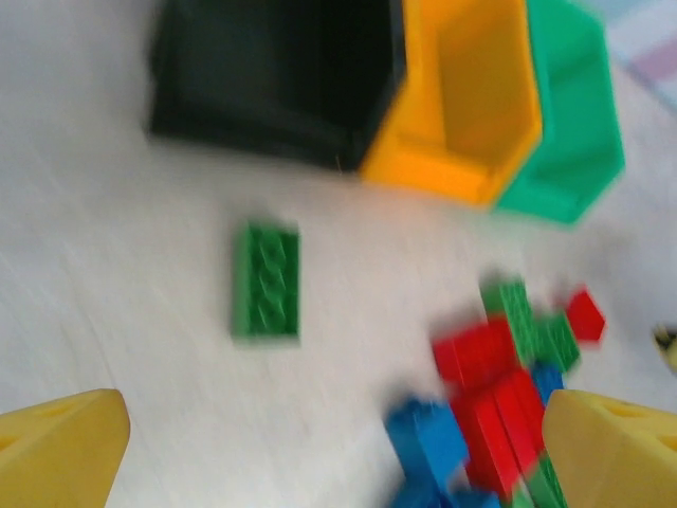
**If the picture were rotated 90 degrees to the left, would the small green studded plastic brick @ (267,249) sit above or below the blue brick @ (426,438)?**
below

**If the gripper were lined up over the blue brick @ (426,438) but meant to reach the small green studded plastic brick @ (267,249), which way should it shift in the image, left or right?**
left

